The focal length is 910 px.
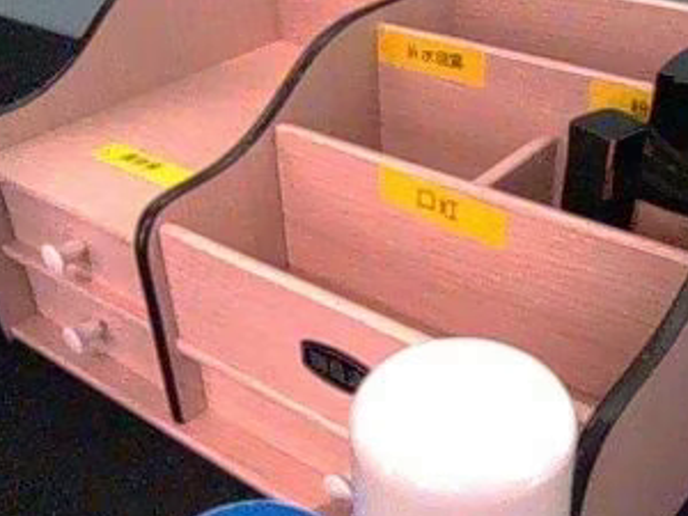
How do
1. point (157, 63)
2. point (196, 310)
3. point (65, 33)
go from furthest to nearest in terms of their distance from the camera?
point (65, 33) → point (157, 63) → point (196, 310)

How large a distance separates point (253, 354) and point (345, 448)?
0.139 ft

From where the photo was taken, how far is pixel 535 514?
0.12 metres

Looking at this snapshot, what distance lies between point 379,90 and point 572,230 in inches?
5.29

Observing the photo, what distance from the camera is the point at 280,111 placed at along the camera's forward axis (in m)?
0.33

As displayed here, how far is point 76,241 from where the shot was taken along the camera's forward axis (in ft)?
1.12

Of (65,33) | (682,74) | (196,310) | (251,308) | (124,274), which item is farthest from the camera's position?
(65,33)

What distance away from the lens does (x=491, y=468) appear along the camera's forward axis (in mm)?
118

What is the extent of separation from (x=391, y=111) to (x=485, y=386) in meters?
0.25

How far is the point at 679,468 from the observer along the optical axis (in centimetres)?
27.5

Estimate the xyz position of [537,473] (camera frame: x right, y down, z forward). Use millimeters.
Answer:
(26, 29, 119)

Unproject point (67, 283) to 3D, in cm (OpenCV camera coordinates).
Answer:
(-10.4, 1.0, 35.2)

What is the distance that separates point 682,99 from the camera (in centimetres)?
23.9

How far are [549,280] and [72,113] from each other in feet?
0.73

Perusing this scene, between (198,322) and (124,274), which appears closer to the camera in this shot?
(198,322)

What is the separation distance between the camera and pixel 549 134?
1.052ft

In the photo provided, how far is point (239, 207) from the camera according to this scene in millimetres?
326

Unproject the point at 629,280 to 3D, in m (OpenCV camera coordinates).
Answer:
(0.081, 0.007, 0.251)

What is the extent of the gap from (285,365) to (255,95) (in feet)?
0.54

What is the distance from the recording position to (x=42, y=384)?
0.38 metres

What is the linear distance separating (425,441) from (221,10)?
0.35 m

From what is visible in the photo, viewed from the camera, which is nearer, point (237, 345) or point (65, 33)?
point (237, 345)

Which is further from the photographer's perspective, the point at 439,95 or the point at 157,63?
the point at 157,63
